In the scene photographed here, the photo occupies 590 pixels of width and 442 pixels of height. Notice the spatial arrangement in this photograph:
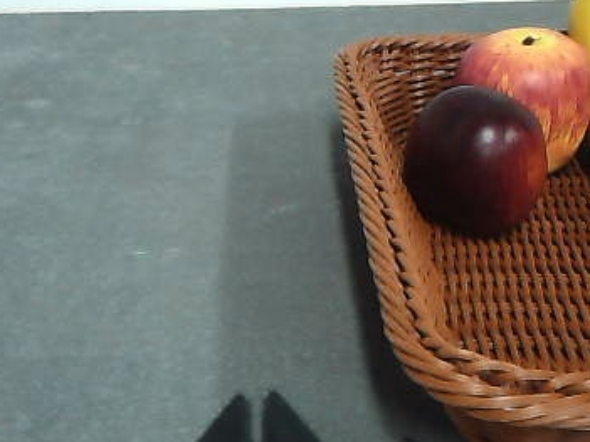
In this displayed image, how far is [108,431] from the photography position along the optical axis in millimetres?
271

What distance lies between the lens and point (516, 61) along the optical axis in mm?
371

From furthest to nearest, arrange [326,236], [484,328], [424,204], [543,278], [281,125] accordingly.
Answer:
[281,125]
[326,236]
[424,204]
[543,278]
[484,328]

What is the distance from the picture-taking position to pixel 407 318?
0.753 ft

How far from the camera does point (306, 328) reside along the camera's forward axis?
320 mm

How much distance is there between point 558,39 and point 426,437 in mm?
216

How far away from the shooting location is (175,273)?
352mm

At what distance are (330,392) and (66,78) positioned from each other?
1.227 feet

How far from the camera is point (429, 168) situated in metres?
0.343

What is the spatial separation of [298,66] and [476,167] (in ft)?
0.920

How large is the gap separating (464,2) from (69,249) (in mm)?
483

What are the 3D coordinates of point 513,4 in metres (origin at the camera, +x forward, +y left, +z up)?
(0.705, -0.196, 0.196)

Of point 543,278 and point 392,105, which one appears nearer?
point 543,278

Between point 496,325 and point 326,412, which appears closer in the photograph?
point 326,412

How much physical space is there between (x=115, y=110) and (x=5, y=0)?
25.6 cm

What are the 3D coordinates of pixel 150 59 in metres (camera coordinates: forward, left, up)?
(0.597, 0.114, 0.127)

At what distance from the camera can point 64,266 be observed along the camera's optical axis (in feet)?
1.166

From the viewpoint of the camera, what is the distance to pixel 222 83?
1.807ft

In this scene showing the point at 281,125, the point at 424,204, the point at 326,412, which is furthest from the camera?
the point at 281,125

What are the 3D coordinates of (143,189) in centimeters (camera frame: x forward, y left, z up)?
(41.8, 8.4, 1.8)

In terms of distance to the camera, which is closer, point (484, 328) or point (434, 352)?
point (434, 352)

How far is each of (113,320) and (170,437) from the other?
0.238ft

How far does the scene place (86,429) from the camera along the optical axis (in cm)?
27.1
